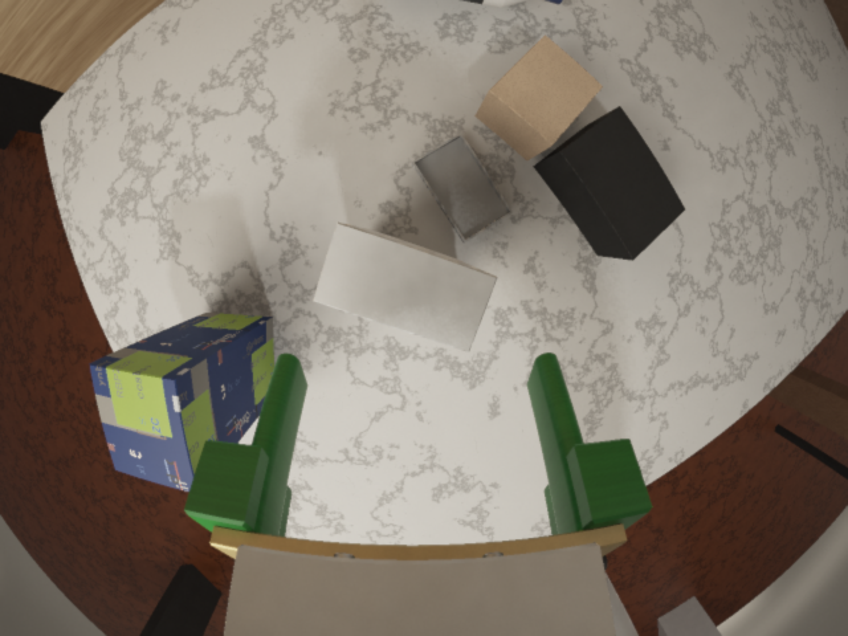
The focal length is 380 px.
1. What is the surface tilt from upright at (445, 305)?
90°
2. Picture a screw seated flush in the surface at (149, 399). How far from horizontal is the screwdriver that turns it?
90°
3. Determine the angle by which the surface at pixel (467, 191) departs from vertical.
90°
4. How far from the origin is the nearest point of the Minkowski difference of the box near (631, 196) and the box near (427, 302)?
4 in
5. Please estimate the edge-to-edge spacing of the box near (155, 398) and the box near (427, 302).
4 in
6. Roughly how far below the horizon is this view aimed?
78°
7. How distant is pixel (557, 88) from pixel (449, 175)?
5 in
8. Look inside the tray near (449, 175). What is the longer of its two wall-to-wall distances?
3 in
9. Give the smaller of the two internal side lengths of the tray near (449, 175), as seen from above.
2 in
